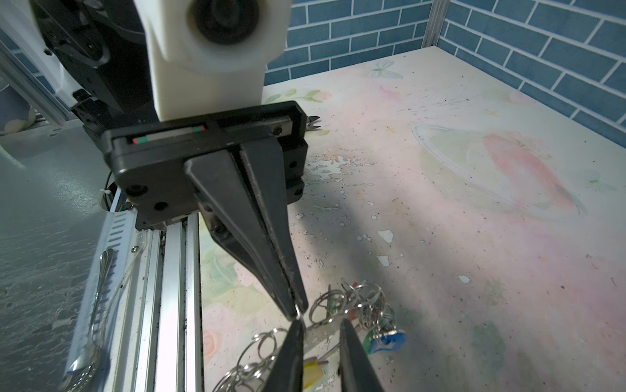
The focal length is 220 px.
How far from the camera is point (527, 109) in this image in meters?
0.455

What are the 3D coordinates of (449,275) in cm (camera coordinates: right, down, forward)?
(15.8, 8.0, 26.7)

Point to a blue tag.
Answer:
(390,339)

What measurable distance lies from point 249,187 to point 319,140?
1.122 ft

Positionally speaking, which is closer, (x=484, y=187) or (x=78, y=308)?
(x=78, y=308)

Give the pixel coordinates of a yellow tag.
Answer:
(312, 371)

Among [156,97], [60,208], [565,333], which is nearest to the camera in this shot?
[156,97]

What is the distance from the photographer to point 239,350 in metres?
0.234

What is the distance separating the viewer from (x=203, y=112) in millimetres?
108

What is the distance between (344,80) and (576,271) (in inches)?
21.05

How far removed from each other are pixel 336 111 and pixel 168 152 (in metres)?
0.441

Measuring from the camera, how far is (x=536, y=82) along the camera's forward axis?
0.491 meters

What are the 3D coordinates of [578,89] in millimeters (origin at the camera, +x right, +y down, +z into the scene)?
(508, -214, 432)

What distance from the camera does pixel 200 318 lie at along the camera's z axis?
0.261 metres

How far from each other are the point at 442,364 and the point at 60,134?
0.792 meters

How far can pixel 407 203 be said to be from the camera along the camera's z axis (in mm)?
332

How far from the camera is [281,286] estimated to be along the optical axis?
3.86 inches

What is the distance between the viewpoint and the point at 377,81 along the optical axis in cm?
55.3

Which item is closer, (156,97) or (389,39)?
(156,97)
